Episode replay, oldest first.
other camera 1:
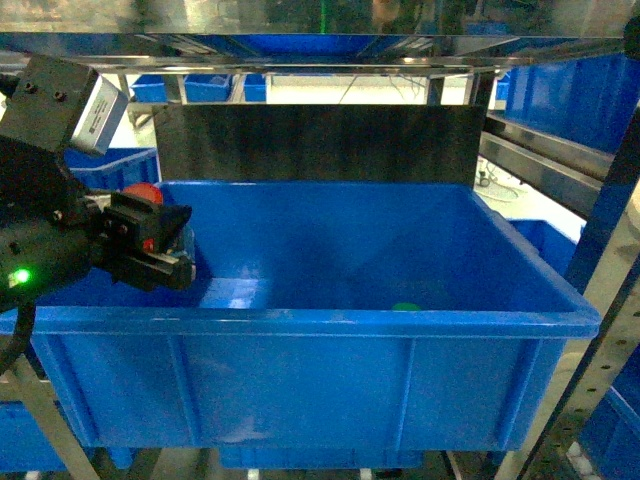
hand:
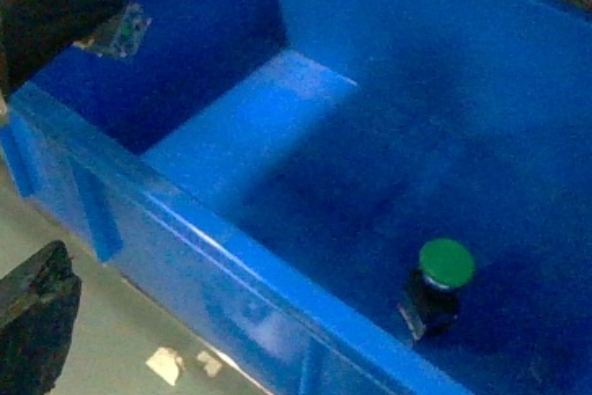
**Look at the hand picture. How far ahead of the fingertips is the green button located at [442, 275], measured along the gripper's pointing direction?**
Roughly 247 millimeters.

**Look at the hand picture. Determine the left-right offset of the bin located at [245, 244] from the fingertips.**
Estimate: 33 millimeters to the left.

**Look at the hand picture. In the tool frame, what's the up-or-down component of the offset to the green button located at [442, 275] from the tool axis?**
236 millimeters down in the wrist view.

